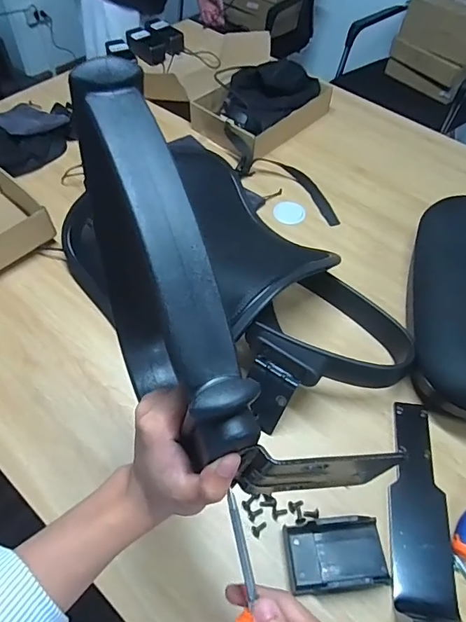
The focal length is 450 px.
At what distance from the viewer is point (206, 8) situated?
1882 millimetres

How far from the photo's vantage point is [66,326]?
0.794 meters

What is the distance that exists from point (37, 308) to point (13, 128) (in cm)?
50.4

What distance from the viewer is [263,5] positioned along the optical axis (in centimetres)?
212.5

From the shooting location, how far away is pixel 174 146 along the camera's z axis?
44.00 inches

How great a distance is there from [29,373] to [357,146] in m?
0.899

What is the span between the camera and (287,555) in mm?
584

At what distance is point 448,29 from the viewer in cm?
170.8

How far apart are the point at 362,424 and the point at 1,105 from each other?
1144mm

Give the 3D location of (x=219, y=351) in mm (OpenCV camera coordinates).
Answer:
(-8, 25, 272)

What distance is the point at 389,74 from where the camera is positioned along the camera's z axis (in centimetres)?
200.1

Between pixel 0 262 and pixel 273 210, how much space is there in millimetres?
551

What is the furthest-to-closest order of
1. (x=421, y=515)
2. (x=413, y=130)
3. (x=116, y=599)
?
(x=413, y=130) > (x=421, y=515) > (x=116, y=599)

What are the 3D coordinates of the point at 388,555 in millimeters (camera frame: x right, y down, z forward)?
(205, 321, 595)

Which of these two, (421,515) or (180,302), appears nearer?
(180,302)

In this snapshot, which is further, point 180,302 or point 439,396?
point 439,396

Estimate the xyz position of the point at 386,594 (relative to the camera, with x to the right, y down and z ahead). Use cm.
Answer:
(19.2, 35.5, 56.8)

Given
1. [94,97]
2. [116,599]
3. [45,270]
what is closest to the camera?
[94,97]

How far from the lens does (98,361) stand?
75.1 cm

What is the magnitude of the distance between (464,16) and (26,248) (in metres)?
1.747

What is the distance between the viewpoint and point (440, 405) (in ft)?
2.273

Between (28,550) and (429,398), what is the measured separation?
23.61 inches
